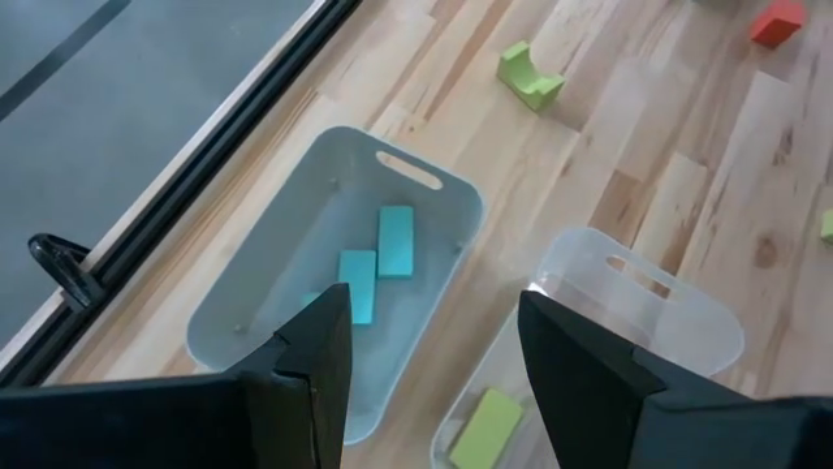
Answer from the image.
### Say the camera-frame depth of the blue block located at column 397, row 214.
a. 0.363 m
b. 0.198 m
a

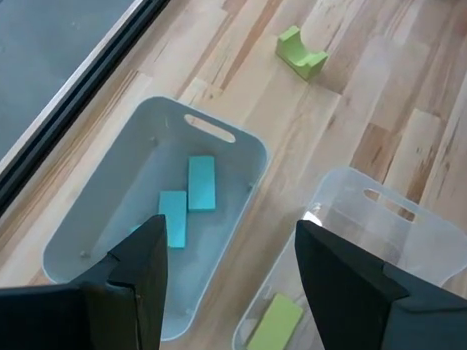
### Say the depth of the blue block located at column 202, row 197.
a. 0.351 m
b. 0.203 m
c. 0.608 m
a

